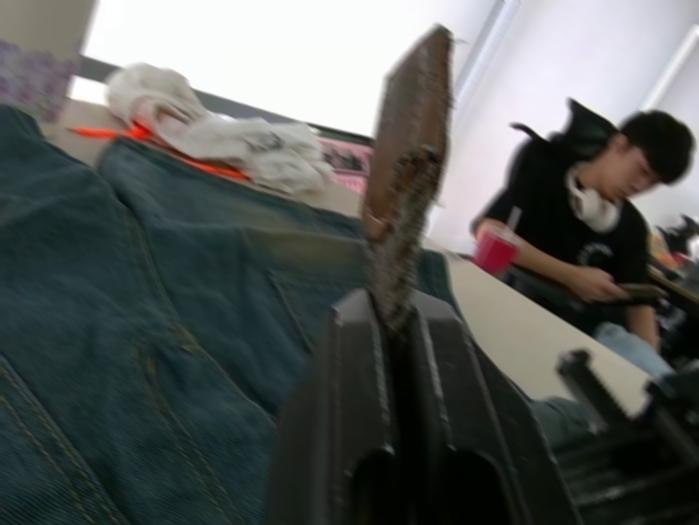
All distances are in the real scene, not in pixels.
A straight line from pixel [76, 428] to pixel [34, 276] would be 4 inches long.
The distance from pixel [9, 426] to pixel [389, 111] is 6 inches.
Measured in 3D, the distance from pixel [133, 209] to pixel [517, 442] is 12 inches.
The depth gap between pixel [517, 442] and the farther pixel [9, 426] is 4 inches.
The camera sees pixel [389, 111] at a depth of 4 inches.
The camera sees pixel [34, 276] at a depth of 9 inches.
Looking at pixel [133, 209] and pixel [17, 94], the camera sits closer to pixel [133, 209].
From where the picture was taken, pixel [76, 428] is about 7 inches away.
